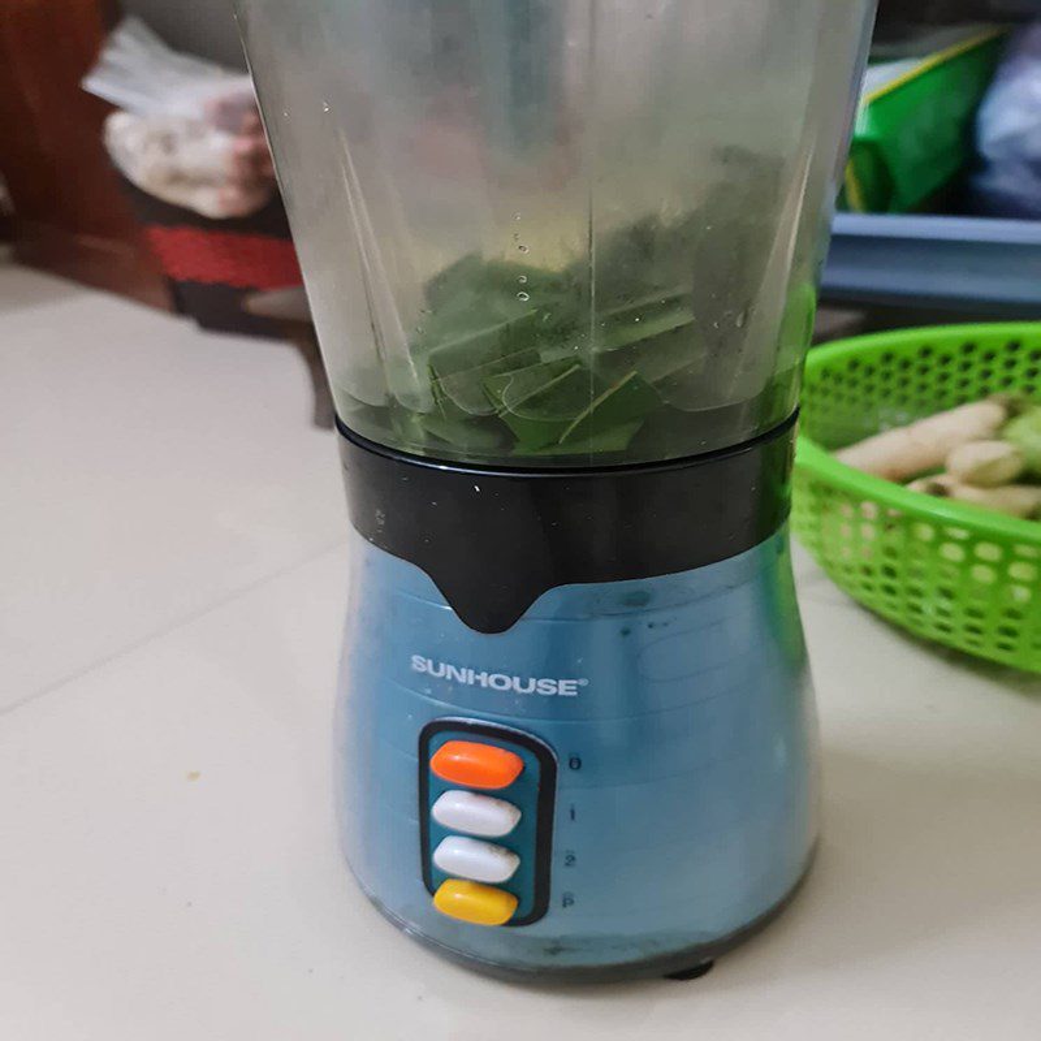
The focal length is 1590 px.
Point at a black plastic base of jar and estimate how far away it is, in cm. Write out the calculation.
Location: (564, 517)
Edge pixels: (357, 528), (786, 505)
Apparent size = sqrt((786 - 357)^2 + (528 - 505)^2) = 430 px
Real size ≈ 13.8 cm
Depth = focal length * real size / apparent size = 1590 * 13.8 / 430 = 51.0 cm
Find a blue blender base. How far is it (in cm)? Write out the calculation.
Location: (609, 748)
Edge pixels: (340, 744), (816, 772)
Apparent size = sqrt((816 - 340)^2 + (772 - 744)^2) = 477 px
Real size ≈ 16.1 cm
Depth = focal length * real size / apparent size = 1590 * 16.1 / 477 = 53.7 cm
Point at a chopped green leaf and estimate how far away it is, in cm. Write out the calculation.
Location: (613, 409)
Edge pixels: (560, 439), (652, 387)
Apparent size = sqrt((652 - 560)^2 + (439 - 387)^2) = 106 px
Real size ≈ 3.4 cm
Depth = focal length * real size / apparent size = 1590 * 3.4 / 106 = 51.0 cm
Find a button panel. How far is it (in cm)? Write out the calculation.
Location: (482, 817)
Edge pixels: (474, 721), (497, 924)
Apparent size = sqrt((497 - 474)^2 + (924 - 721)^2) = 204 px
Real size ≈ 6.8 cm
Depth = focal length * real size / apparent size = 1590 * 6.8 / 204 = 53.0 cm
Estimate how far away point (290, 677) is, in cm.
75.5
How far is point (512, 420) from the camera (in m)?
0.512
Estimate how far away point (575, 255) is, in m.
0.503
